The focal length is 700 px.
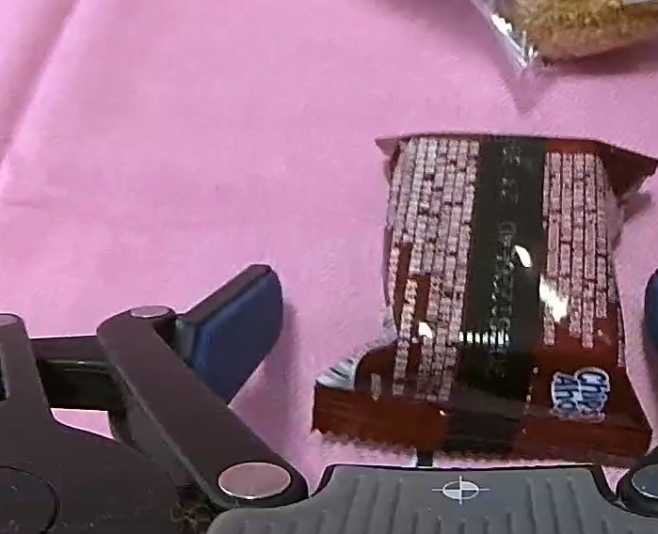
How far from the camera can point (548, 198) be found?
0.466ft

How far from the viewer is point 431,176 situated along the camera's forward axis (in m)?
0.150

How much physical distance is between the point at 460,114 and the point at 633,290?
0.070 meters

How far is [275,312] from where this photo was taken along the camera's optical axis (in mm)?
147

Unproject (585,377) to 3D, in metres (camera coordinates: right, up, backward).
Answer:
(0.047, -0.022, -0.126)

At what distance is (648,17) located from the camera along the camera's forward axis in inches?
6.89

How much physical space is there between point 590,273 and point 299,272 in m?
0.073

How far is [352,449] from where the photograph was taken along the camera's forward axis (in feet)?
0.491

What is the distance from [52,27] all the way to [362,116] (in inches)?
4.83

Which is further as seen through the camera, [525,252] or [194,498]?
[525,252]

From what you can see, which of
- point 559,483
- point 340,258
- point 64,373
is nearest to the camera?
point 559,483

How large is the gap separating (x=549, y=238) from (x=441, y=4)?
0.109 m

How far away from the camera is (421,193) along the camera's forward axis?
14.9cm

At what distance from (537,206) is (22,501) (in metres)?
0.114

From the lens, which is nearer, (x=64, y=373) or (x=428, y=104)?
(x=64, y=373)

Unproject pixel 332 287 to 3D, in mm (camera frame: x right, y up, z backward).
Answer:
(1, -5, -174)

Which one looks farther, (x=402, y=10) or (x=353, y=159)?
(x=402, y=10)

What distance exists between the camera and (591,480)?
0.214ft

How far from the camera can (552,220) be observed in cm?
13.9

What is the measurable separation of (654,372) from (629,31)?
98mm

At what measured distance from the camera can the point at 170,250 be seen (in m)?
0.184

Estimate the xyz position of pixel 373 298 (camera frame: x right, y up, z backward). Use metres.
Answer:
(0.011, -0.008, -0.171)

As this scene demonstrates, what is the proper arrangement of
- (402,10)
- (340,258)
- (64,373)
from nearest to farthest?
(64,373) → (340,258) → (402,10)
